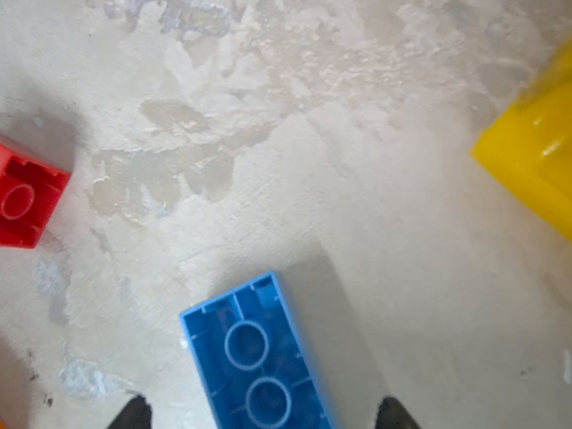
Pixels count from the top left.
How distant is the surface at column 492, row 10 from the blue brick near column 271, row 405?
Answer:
152mm
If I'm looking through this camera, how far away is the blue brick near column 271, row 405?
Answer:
126mm
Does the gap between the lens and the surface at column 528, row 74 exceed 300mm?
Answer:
no
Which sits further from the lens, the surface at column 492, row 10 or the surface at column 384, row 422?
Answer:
the surface at column 492, row 10
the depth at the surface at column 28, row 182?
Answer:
148mm
